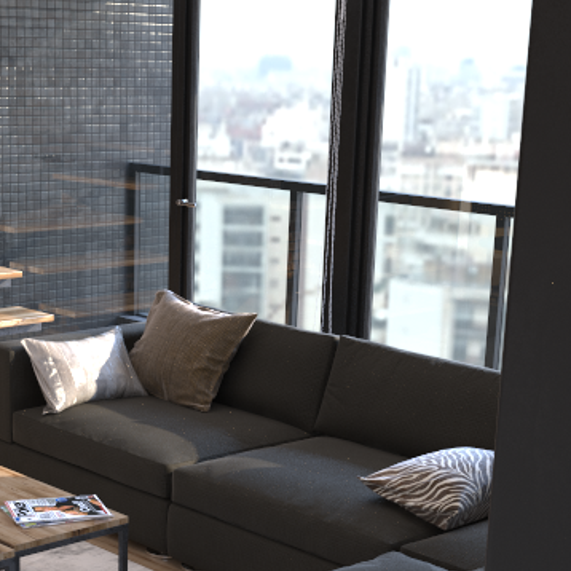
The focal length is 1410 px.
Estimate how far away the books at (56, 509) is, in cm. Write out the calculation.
Edge pixels: (7, 514), (106, 506)
Physical size ≈ 29.1 cm
Apparent size = √((106 - 7)² + (514 - 506)²) = 99 px
Depth = focal length × physical size / apparent size = 1410 × 29.1 / 99 = 414.5 cm
